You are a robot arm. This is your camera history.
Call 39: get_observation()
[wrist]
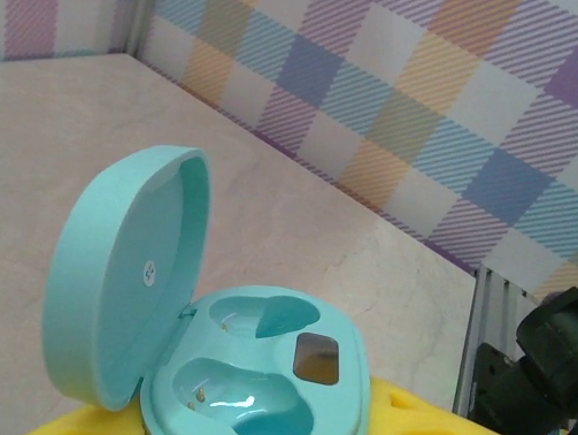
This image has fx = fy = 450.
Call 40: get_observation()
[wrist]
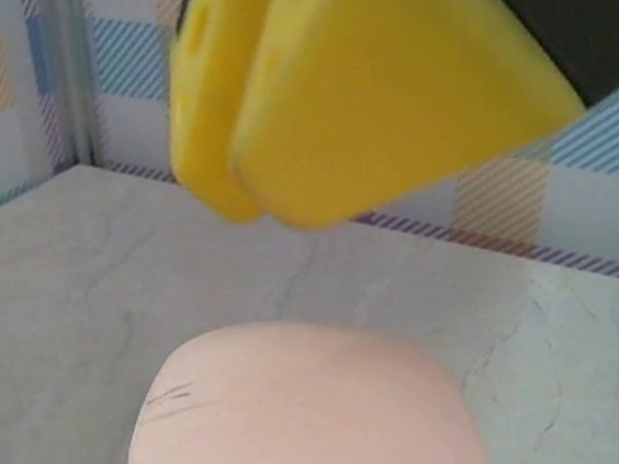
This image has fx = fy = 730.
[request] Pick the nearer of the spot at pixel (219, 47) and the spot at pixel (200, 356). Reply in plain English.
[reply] Looking at the spot at pixel (219, 47) and the spot at pixel (200, 356), the camera sits closer to the spot at pixel (200, 356).
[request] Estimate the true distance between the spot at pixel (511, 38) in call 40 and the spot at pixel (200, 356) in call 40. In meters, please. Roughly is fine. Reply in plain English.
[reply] In the real scene, the spot at pixel (511, 38) in call 40 and the spot at pixel (200, 356) in call 40 are separated by 0.05 m, point to point.
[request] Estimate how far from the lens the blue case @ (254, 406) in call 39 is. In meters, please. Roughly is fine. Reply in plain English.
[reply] Looking through the camera, the blue case @ (254, 406) in call 39 is about 0.08 m away.
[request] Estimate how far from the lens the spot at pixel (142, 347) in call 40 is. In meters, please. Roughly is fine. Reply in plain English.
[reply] The z-distance from the camera to the spot at pixel (142, 347) in call 40 is 0.56 m.
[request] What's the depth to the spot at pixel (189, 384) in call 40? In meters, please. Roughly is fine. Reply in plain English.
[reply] From the lens, the spot at pixel (189, 384) in call 40 is about 0.08 m away.
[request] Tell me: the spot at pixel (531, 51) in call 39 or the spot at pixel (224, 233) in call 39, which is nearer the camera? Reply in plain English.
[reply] Of the spot at pixel (531, 51) in call 39 and the spot at pixel (224, 233) in call 39, nearest the camera position is the spot at pixel (224, 233) in call 39.
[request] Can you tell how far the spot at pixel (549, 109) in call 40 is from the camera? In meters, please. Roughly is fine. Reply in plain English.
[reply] Relative to the camera, the spot at pixel (549, 109) in call 40 sits at a depth of 0.08 m.
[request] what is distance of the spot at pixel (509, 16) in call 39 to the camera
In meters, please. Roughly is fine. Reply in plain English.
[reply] The depth of the spot at pixel (509, 16) in call 39 is 0.62 m.
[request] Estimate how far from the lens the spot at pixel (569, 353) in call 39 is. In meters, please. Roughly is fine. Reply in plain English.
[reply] The z-distance from the camera to the spot at pixel (569, 353) in call 39 is 0.37 m.
